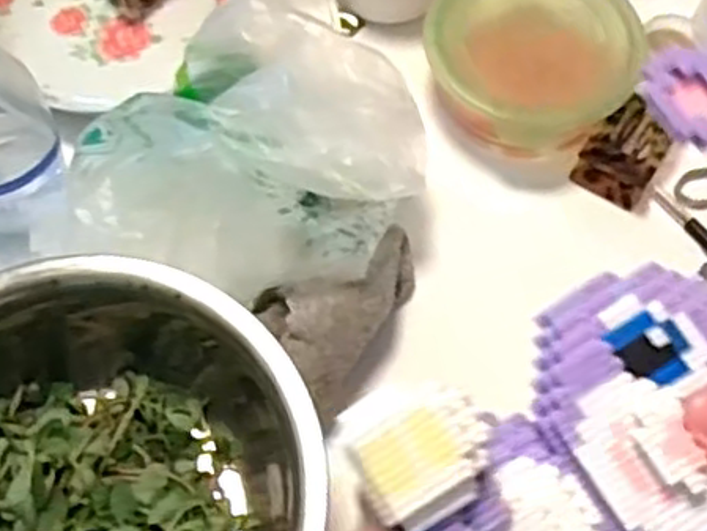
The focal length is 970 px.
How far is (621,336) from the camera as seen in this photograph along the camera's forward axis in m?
0.34

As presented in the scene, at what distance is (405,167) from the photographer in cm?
60.5

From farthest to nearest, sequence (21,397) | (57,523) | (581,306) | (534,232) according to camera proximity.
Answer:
(534,232)
(21,397)
(57,523)
(581,306)

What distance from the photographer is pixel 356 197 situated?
0.60 metres

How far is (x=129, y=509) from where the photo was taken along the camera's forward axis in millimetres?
537

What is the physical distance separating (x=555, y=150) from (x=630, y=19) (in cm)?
10.2

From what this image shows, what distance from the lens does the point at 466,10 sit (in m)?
0.68

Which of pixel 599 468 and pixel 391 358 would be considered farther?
pixel 391 358

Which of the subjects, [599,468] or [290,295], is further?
[290,295]

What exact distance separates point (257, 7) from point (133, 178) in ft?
0.47

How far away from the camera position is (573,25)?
0.68 meters

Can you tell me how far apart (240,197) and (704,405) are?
11.67 inches

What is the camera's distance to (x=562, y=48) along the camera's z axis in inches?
26.35

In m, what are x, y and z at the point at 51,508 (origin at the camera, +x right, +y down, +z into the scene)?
(-0.162, 0.130, 0.515)

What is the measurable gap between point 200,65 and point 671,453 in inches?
16.92

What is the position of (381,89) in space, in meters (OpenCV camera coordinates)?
(0.018, -0.111, 0.610)

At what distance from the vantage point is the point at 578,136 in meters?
0.69

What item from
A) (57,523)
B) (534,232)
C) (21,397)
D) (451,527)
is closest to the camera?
(451,527)

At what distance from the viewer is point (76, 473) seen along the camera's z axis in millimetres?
532

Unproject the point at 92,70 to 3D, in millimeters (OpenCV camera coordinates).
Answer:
(-191, -143, 697)

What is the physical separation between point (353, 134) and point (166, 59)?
7.44 inches

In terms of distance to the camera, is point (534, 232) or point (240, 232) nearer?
point (240, 232)

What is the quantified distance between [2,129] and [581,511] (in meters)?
0.43
